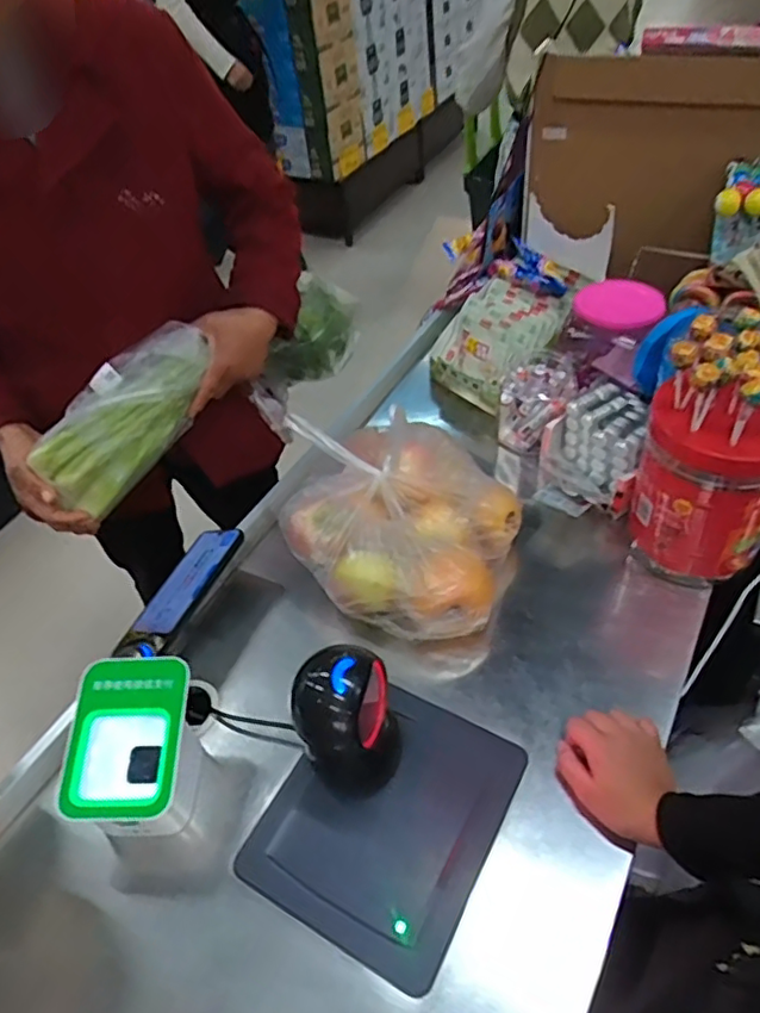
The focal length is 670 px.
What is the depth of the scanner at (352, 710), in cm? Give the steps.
Edges: (346, 644), (346, 793)
Physical size ~ 13.7 cm
Apparent size = 793 - 644 = 149 px
Depth = focal length * physical size / apparent size = 670 * 13.7 / 149 = 61.6 cm
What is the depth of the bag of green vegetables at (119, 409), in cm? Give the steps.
Edges: (202, 333), (57, 496)
Physical size ~ 29.3 cm
Apparent size = sqrt((202 - 57)**2 + (496 - 333)**2) = 218 px
Depth = focal length * physical size / apparent size = 670 * 29.3 / 218 = 90.1 cm
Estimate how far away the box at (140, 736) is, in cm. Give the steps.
Edges: (133, 658), (134, 837)
Physical size ~ 17.1 cm
Apparent size = sqrt((134 - 133)**2 + (837 - 658)**2) = 179 px
Depth = focal length * physical size / apparent size = 670 * 17.1 / 179 = 64.0 cm
